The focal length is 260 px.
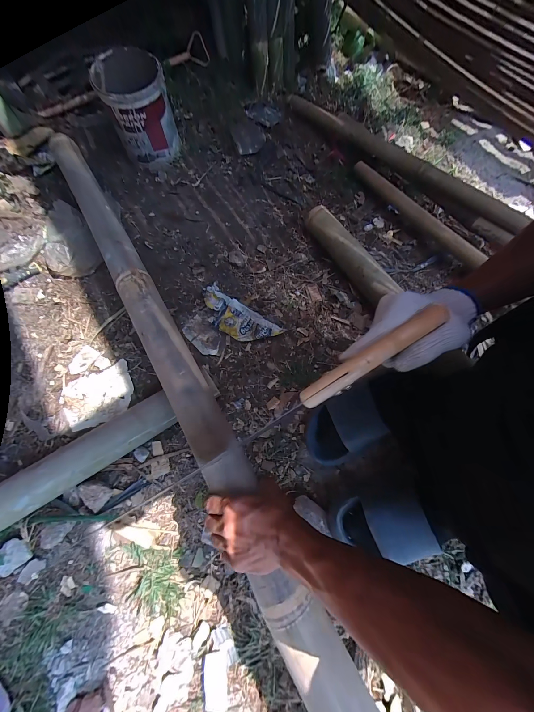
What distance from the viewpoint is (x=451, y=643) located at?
7.01 inches

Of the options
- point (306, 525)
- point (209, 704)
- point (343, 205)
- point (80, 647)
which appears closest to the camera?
point (306, 525)

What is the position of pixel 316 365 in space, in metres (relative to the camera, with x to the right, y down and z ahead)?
(0.114, 0.021, 0.589)

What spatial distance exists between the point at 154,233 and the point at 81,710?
942 mm

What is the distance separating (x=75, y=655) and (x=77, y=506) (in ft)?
0.699

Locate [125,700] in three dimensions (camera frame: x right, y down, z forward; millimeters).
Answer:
(-213, 517, 388)

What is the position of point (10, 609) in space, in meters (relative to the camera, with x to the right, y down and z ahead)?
(-0.419, 0.415, 0.423)

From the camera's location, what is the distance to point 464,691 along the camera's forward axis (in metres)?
0.158

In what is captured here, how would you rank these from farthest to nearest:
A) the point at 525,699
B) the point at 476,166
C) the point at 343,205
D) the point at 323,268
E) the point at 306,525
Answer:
the point at 476,166, the point at 343,205, the point at 323,268, the point at 306,525, the point at 525,699

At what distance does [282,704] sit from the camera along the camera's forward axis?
1.237ft

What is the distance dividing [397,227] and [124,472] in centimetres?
94.1

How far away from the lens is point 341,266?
69.5 cm

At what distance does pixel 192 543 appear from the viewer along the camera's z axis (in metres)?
0.460

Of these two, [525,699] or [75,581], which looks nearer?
[525,699]

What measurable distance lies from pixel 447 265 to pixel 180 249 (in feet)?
2.440

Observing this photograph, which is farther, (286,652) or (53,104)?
(53,104)

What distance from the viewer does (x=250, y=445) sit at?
1.698 ft

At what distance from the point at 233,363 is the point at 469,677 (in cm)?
51.5

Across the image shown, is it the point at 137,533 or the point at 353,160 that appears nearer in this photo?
the point at 137,533

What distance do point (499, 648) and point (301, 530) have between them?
16.4cm

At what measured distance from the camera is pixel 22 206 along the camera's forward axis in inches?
29.63

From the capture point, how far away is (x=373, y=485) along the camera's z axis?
49.5 cm

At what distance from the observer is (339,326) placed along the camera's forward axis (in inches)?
25.14
